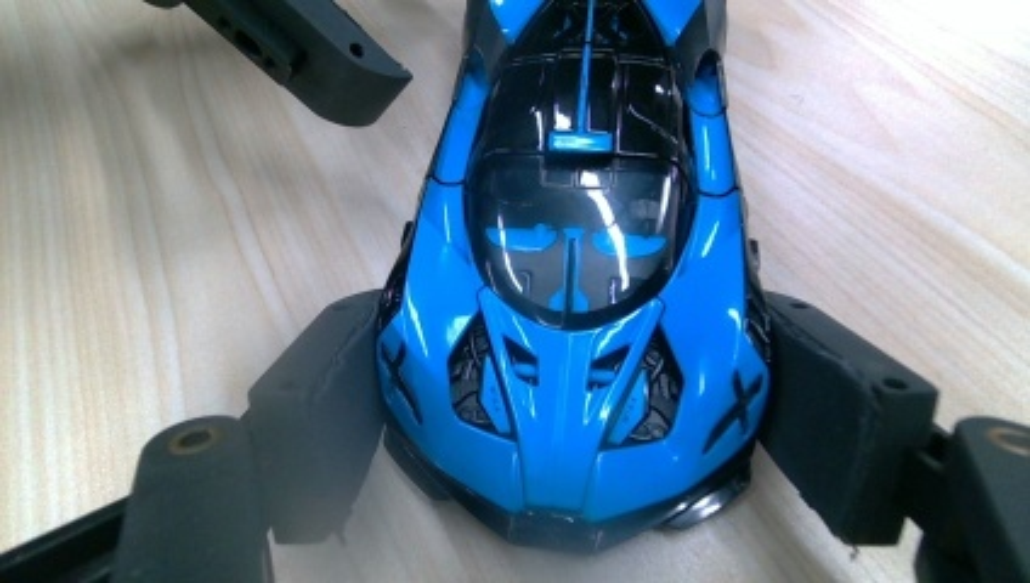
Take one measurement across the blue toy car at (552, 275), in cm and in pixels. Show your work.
Real size: about 5.7 cm
Edge pixels: (392, 275), (756, 275)
Size in pixels = 756 - 392 = 364 px
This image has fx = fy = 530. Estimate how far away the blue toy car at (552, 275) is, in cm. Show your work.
Distance = focal length * real size / size in pixels = 530 * 5.7 / 364 = 8.3 cm
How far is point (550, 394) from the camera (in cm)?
7.4
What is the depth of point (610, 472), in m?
0.070
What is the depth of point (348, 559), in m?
0.096
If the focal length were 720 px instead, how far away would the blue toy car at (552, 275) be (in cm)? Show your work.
Distance = focal length * real size / size in pixels = 720 * 5.7 / 364 = 11.3 cm
